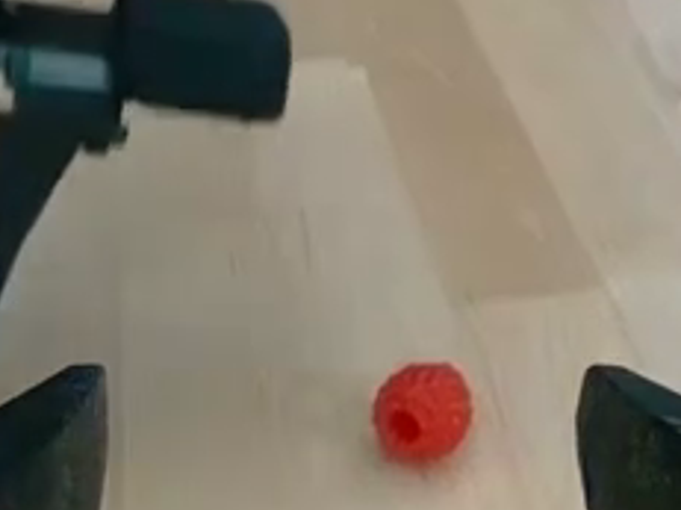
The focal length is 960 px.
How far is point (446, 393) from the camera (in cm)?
23.1
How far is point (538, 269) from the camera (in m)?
0.284
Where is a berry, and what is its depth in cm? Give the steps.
Position in the image: (423, 411)
Edges: (423, 364), (423, 470)
Span in pixels = 470 - 364 = 106 px
Physical span ≈ 2.7 cm
Depth = focal length × physical span / span in pixels = 960 × 2.7 / 106 = 24.5 cm
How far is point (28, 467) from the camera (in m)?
0.081
